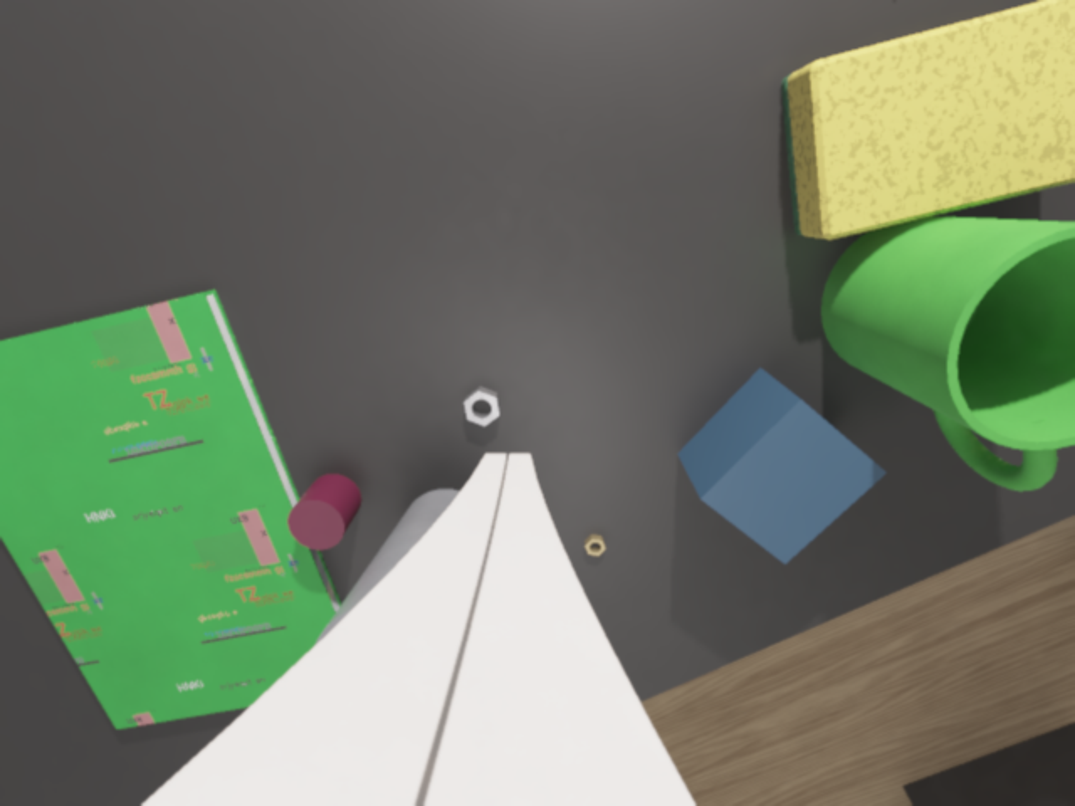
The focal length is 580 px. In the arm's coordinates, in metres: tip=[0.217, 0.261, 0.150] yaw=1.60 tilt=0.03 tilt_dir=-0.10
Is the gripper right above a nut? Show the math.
Nut: at (479, 415)
Spot straight below the gripper: (527, 350)
Error right in the picture ~ -0.024 m
Error up in the picture ~ -0.032 m
Picture right, in the arm's axes = (cos(yaw), sin(yaw)) = (cos(1.60), sin(1.60)) = (-0.029, 1.000)
Picture up, in the arm's axes = (-sin(yaw), cos(yaw)) = (-1.000, -0.029)
Move = error right * picture right + error up * picture up = -0.024 * (-0.029, 1.000) + (-0.032) * (-1.000, -0.029) = (0.033, -0.023) m
Goal = tip + move = (0.217, 0.261) + (0.033, -0.023) = (0.250, 0.238) m
Distance to move = sqrt(0.033**2 + (-0.023)**2) = 0.040 m
Lined up (within 0.02 m)? 0.040 >= 0.02, so no
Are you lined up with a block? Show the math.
Block: at (776, 467)
Spot straight below the gripper: (527, 350)
Error right in the picture ~ 0.111 m
Error up in the picture ~ -0.040 m
Picture right, in the arm's axes = (cos(yaw), sin(yaw)) = (cos(1.60), sin(1.60)) = (-0.029, 1.000)
Picture up, in the arm's axes = (-sin(yaw), cos(yaw)) = (-1.000, -0.029)
Move = error right * picture right + error up * picture up = 0.111 * (-0.029, 1.000) + (-0.040) * (-1.000, -0.029) = (0.037, 0.112) m
Goal = tip + move = (0.217, 0.261) + (0.037, 0.112) = (0.254, 0.373) m
Distance to move = sqrt(0.037**2 + 0.112**2) = 0.118 m
Lined up (within 0.02 m)? 0.118 >= 0.02, so no
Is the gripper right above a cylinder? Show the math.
Cylinder: at (325, 512)
Spot straight below the gripper: (527, 350)
Error right in the picture ~ -0.100 m
Error up in the picture ~ -0.074 m
Picture right, in the arm's axes = (cos(yaw), sin(yaw)) = (cos(1.60), sin(1.60)) = (-0.029, 1.000)
Picture up, in the arm's axes = (-sin(yaw), cos(yaw)) = (-1.000, -0.029)
Move = error right * picture right + error up * picture up = -0.100 * (-0.029, 1.000) + (-0.074) * (-1.000, -0.029) = (0.077, -0.098) m
Goal = tip + move = (0.217, 0.261) + (0.077, -0.098) = (0.294, 0.163) m
Distance to move = sqrt(0.077**2 + (-0.098)**2) = 0.125 m
Lined up (within 0.02 m)? 0.125 >= 0.02, so no
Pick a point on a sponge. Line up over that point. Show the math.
Sponge: at (933, 121)
Spot straight below the gripper: (527, 350)
Error right in the picture ~ 0.159 m
Error up in the picture ~ 0.098 m
Picture right, in the arm's axes = (cos(yaw), sin(yaw)) = (cos(1.60), sin(1.60)) = (-0.029, 1.000)
Picture up, in the arm's axes = (-sin(yaw), cos(yaw)) = (-1.000, -0.029)
Move = error right * picture right + error up * picture up = 0.159 * (-0.029, 1.000) + 0.098 * (-1.000, -0.029) = (-0.103, 0.156) m
Goal = tip + move = (0.217, 0.261) + (-0.103, 0.156) = (0.114, 0.417) m
Distance to move = sqrt((-0.103)**2 + 0.156**2) = 0.187 m
Lined up before moving (within 0.02 m)? 0.187 >= 0.02, so no
